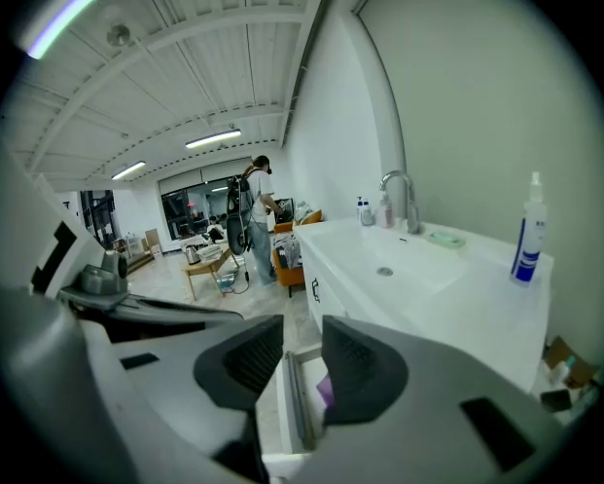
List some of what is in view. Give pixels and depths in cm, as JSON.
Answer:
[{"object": "faucet", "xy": [412, 218], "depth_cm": 48.9}]

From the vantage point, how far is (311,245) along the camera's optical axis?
0.521 m

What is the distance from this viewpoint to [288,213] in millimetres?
4002

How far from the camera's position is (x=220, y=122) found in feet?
6.629

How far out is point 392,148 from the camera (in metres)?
0.674

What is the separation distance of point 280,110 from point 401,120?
2.504m

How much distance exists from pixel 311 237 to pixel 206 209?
14.524 ft

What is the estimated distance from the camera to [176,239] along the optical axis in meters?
3.955

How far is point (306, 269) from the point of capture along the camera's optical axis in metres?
0.869

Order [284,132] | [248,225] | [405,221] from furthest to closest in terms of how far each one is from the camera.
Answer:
[284,132], [248,225], [405,221]

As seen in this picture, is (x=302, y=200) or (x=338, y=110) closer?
(x=338, y=110)

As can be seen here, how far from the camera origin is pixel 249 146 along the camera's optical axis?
3559 millimetres

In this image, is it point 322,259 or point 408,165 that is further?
point 408,165

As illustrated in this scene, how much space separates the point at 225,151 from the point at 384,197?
14.737ft

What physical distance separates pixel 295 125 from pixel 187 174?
352.6cm

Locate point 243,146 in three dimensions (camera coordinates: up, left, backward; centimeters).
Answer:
(265.5, 163.2, -353.3)

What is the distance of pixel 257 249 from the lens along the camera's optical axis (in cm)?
155.3

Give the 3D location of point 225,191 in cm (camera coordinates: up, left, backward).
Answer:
(146.1, 222.2, -386.1)
